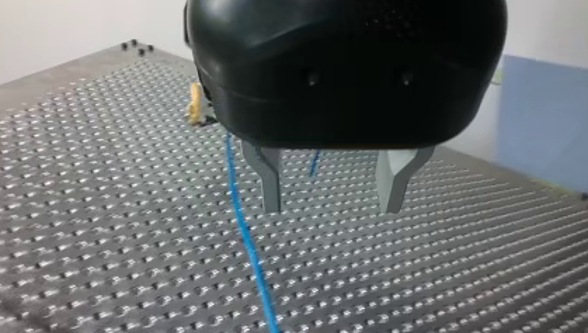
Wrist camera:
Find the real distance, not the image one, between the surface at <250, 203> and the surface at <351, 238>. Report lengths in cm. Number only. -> 10.8
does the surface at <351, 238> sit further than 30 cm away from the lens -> yes
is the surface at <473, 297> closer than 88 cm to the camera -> yes
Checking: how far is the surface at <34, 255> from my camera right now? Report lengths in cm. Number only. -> 31.7
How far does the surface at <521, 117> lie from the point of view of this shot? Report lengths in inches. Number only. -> 38.7
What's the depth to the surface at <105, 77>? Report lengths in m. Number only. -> 0.601
